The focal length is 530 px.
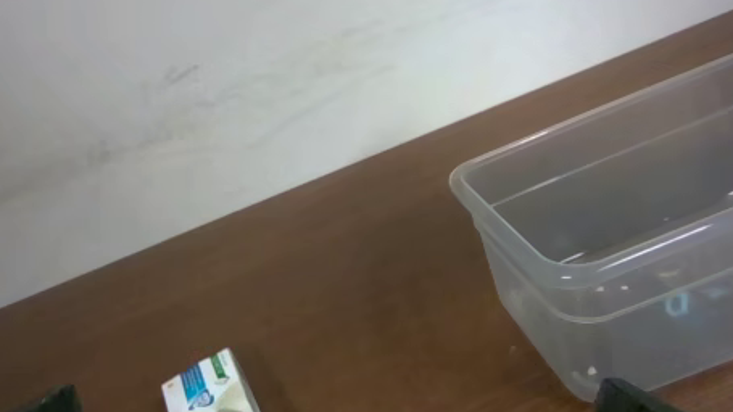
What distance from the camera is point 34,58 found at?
20.72 inches

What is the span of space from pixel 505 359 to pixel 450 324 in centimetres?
5.0

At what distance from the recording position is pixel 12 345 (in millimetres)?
525

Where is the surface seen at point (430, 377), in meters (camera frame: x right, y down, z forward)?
(0.039, 0.105, 0.319)

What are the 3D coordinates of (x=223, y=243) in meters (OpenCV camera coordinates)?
(-0.158, 0.042, 0.569)

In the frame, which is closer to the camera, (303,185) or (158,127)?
(158,127)

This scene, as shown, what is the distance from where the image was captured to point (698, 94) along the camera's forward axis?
334mm

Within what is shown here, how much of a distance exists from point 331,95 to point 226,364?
0.356 metres

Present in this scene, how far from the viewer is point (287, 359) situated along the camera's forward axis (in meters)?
0.373

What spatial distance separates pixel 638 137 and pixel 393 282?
197mm

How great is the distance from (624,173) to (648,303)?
0.139m

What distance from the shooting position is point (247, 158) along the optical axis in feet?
2.018

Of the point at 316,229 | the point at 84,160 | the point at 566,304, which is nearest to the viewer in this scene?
the point at 566,304

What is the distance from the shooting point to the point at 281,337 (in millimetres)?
398

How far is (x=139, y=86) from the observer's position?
1.831 feet

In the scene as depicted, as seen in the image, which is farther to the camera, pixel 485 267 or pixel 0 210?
pixel 0 210

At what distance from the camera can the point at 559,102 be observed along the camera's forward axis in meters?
0.603

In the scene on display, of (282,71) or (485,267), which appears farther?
(282,71)

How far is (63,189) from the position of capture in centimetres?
58.3

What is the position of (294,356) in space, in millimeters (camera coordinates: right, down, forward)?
(-53, 109, 373)

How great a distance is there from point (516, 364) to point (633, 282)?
0.359 ft

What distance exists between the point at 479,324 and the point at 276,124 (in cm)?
36.1

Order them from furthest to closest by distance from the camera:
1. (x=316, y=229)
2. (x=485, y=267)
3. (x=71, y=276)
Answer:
1. (x=71, y=276)
2. (x=316, y=229)
3. (x=485, y=267)
